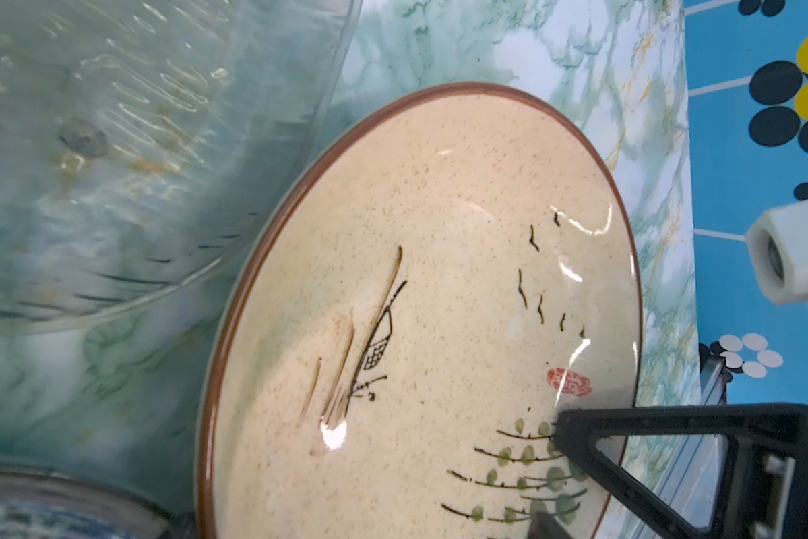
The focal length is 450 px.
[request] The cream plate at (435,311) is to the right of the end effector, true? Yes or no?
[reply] Yes
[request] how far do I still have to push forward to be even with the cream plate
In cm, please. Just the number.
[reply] 7.4
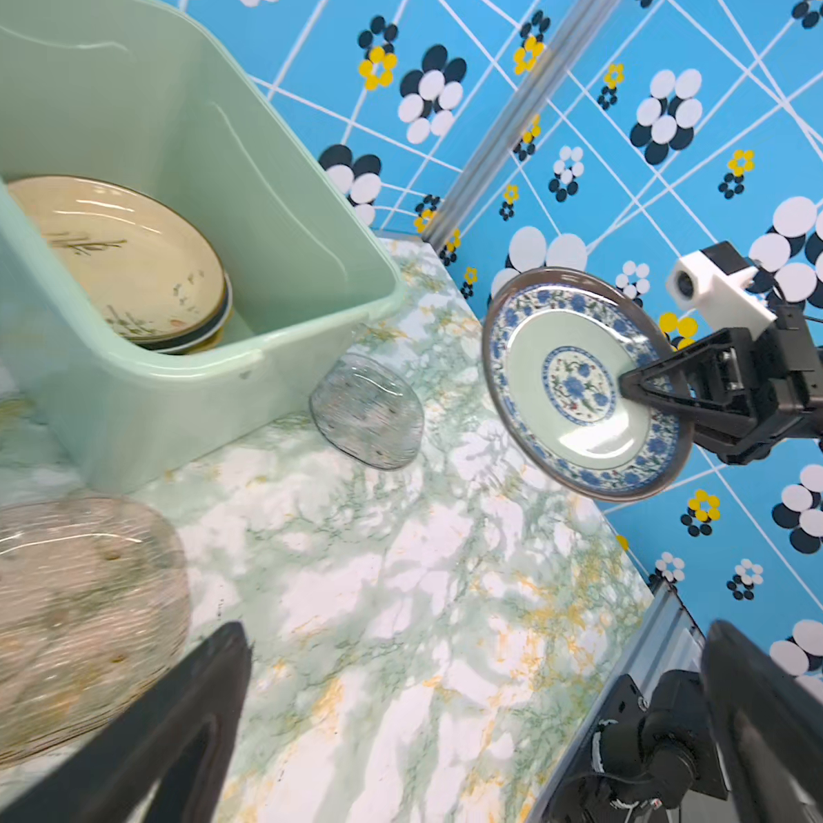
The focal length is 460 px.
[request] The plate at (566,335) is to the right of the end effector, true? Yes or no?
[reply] Yes
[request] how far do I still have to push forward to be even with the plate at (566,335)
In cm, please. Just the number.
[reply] 22.6
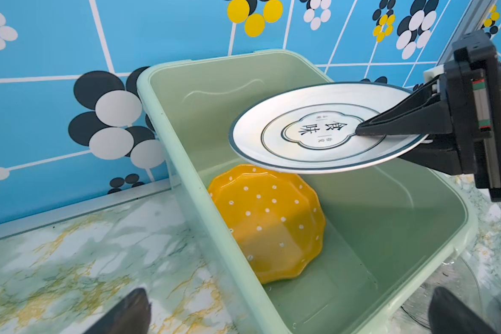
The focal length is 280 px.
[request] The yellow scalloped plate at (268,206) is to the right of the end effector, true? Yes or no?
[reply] No
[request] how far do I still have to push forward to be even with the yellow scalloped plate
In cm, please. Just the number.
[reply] 30.3
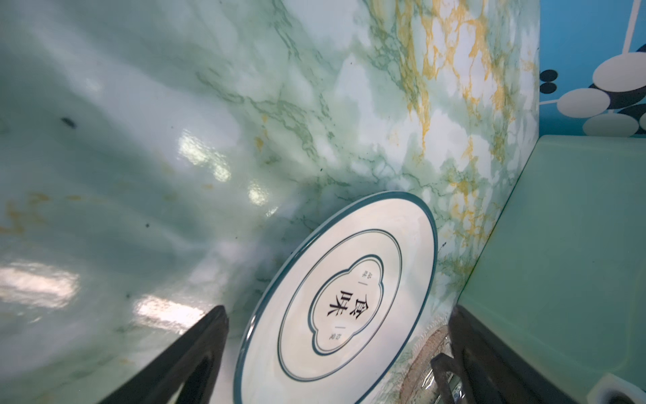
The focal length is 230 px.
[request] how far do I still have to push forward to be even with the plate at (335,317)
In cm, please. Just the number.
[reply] 4.8
